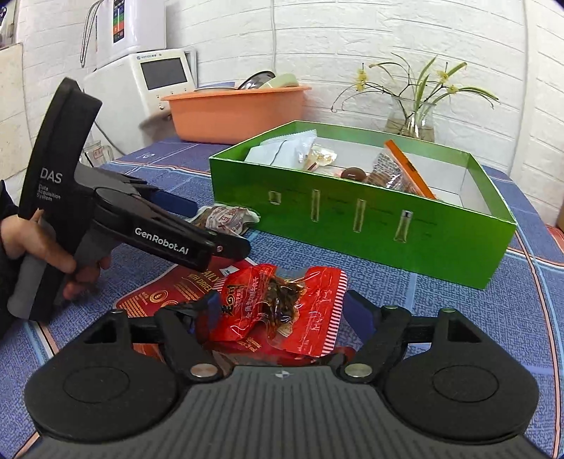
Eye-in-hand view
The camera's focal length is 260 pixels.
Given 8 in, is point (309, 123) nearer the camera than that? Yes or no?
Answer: No.
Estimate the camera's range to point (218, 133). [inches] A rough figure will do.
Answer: 20 in.
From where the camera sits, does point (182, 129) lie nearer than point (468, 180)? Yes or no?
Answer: No.
